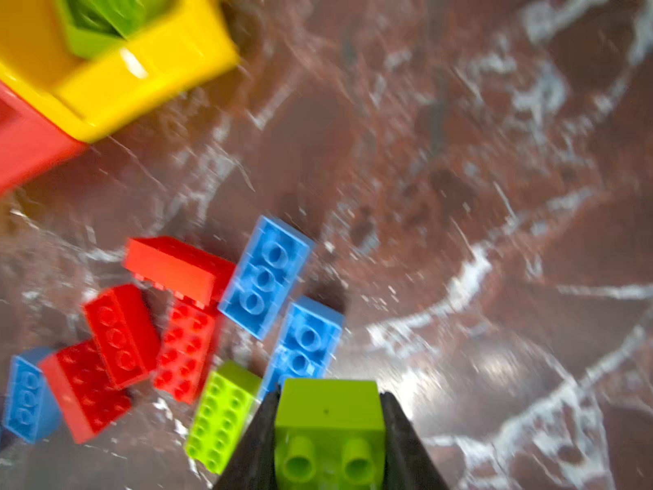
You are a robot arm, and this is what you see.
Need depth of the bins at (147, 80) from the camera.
approx. 16.0 centimetres
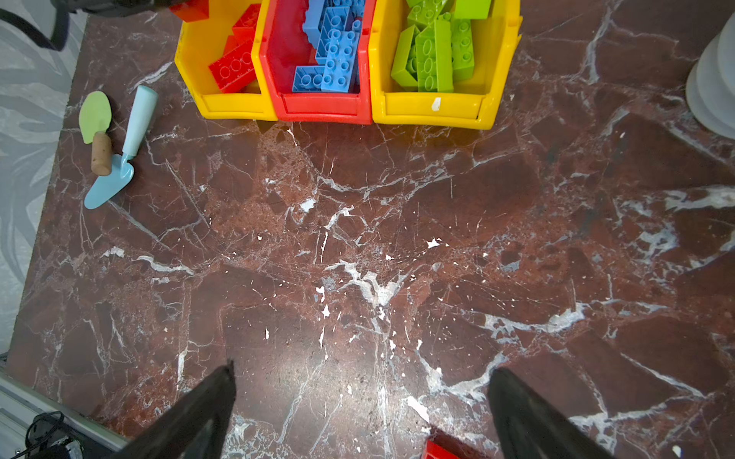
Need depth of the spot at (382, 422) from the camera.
approx. 27.1 centimetres
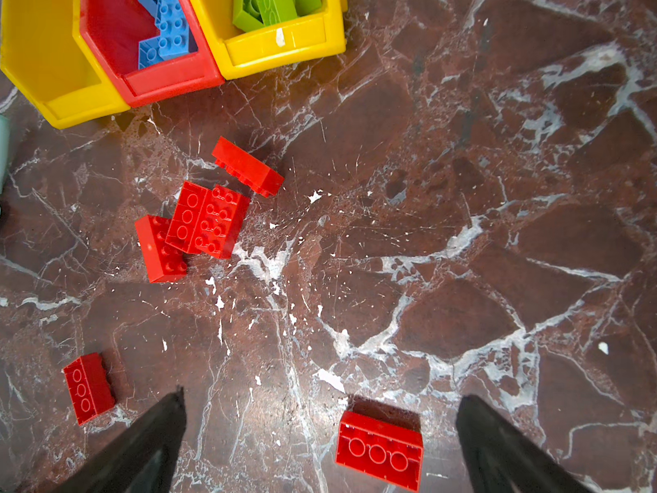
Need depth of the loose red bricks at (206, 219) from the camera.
approx. 27.4 centimetres
